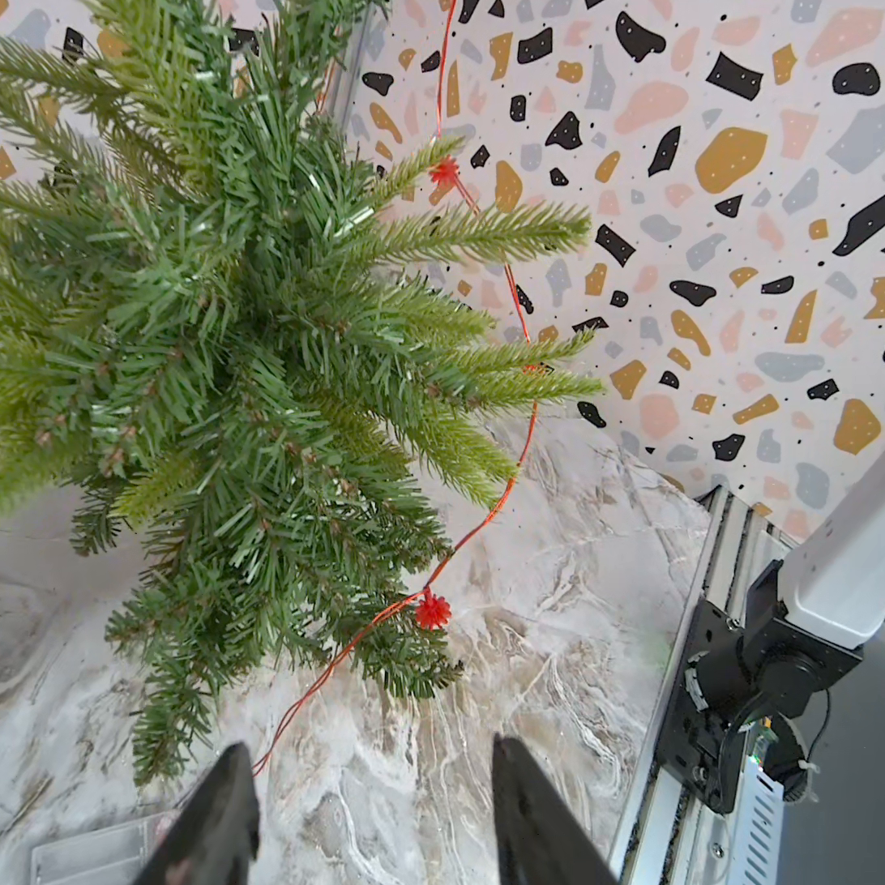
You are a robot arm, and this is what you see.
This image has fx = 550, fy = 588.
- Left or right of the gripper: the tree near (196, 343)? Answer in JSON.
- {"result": "left"}
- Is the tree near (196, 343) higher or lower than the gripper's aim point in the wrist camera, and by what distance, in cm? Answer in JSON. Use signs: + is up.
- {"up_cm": 3.4}
